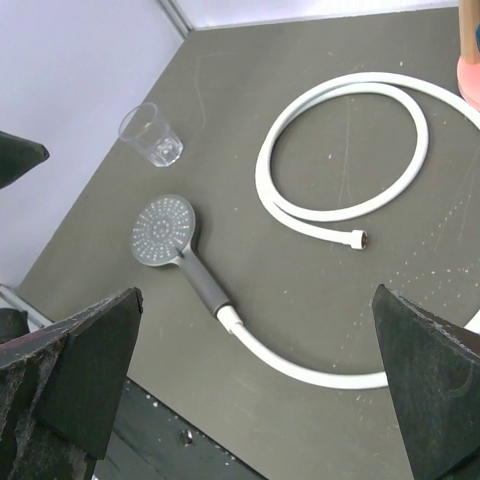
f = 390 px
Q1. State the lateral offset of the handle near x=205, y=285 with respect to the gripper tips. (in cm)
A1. left: 8.0 centimeters

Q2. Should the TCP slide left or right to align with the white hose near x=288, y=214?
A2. right

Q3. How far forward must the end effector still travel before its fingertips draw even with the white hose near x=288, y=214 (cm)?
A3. 29.8 centimeters

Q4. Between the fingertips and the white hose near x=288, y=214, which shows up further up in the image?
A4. the white hose near x=288, y=214

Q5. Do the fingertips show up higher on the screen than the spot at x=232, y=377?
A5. yes

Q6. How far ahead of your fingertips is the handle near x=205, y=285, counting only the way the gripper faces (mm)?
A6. 222 millimeters

